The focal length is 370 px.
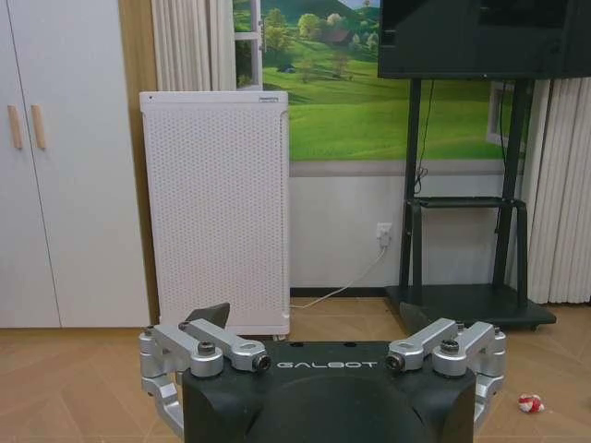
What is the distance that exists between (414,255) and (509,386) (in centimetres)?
66.0

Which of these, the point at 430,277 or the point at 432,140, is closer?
the point at 432,140

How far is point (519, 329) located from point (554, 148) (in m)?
0.898

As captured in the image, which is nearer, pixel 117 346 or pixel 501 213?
pixel 117 346

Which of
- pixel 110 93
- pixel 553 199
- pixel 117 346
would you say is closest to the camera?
pixel 110 93

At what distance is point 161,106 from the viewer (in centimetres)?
135.4

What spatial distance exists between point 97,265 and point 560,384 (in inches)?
74.36

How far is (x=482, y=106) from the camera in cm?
184.8

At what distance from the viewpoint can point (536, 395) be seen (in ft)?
4.201

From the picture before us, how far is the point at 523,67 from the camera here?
158.5 cm

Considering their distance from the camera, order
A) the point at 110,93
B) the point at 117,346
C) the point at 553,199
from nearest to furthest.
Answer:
the point at 110,93 < the point at 117,346 < the point at 553,199

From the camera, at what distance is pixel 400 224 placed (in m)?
1.997

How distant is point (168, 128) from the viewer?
137.4 centimetres

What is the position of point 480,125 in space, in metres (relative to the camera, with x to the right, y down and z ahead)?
(0.951, -0.529, 1.869)

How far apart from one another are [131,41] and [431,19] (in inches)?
48.65

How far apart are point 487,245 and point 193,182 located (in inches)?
63.36

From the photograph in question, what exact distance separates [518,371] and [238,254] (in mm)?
1201

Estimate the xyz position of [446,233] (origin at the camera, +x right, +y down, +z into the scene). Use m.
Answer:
(0.827, 0.033, 2.006)

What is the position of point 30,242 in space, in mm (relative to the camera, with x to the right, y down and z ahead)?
(-1114, 64, 1507)

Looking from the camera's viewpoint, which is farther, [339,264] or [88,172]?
[339,264]

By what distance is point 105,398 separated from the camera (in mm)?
1263

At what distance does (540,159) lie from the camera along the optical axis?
1783mm

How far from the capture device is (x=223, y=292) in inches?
60.22
